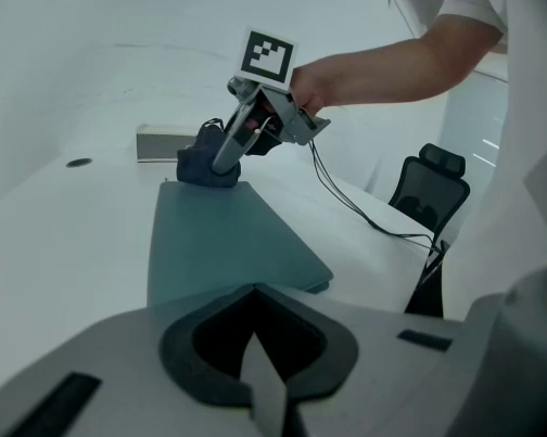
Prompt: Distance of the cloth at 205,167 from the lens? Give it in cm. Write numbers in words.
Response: Twenty-one centimetres

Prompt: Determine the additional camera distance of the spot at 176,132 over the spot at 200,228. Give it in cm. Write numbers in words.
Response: Sixteen centimetres

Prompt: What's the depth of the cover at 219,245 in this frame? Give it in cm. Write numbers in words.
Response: Fifteen centimetres

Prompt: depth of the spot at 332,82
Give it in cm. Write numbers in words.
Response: Eighteen centimetres

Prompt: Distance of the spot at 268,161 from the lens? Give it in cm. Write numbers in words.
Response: Fifty-four centimetres

